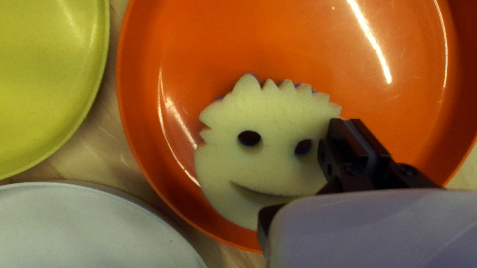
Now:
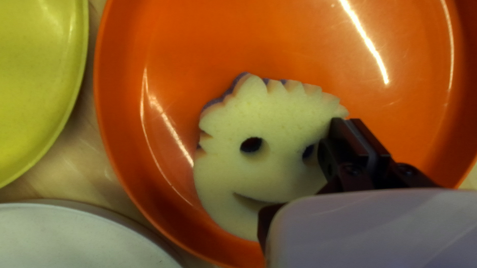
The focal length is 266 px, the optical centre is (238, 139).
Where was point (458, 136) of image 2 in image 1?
[450, 131]
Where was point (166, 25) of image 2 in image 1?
[179, 24]
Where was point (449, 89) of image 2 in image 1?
[443, 87]
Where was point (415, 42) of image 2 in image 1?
[412, 42]
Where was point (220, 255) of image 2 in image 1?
[225, 236]
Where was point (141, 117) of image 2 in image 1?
[158, 108]
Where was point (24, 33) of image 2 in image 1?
[51, 30]
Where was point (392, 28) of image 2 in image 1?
[390, 29]
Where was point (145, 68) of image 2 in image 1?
[161, 62]
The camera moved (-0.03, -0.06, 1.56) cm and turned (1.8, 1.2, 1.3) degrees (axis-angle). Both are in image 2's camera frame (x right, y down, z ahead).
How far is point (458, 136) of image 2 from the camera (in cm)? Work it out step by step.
In image 1: (450, 131)
Lens distortion: small
With the camera's turn undone = (450, 131) rotated by (-1.8, -1.2, -1.3) degrees = (441, 135)
Disparity in x = 441 - 458 = -17 px
Pixels from centre = 441 - 238 = 203 px
Depth = (focal length * move right - pixels from centre * move ahead) / disparity = (266 * (-0.03) - 203 * 1.56) / (-17) = (-7.98 - 316.68) / (-17) = -324.66 / (-17) = 19.1 cm
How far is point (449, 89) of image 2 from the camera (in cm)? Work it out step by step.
In image 1: (443, 87)
Lens distortion: small
With the camera's turn undone = (443, 87) rotated by (-1.8, -1.2, -1.3) degrees = (432, 92)
Disparity in x = 432 - 449 = -17 px
Pixels from centre = 432 - 238 = 194 px
Depth = (focal length * move right - pixels from centre * move ahead) / disparity = (266 * (-0.03) - 194 * 1.56) / (-17) = (-7.98 - 302.64) / (-17) = -310.62 / (-17) = 18.3 cm
